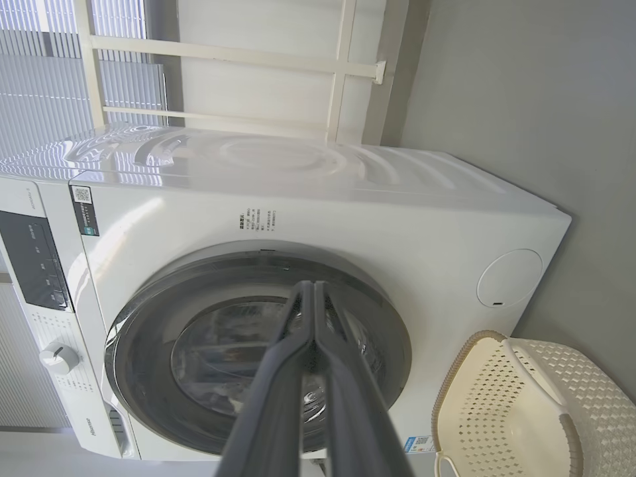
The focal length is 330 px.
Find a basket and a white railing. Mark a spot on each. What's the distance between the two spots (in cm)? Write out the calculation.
Basket: pixel (534, 416), depth ≈ 53.6 cm
White railing: pixel (326, 65), depth ≈ 100.5 cm
Difference in the image plane ≈ 90.0 cm
Depth difference = 100.5 - 53.6 = 46.9 cm
Straight-line distance = √(difference in the image plane² + depth difference²) = √(90.0² + 46.9²) = 101.5 cm
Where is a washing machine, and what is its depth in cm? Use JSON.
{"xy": [163, 224], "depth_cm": 40.1}
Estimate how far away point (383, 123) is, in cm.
104.2
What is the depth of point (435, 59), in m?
0.906
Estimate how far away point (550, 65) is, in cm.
52.4
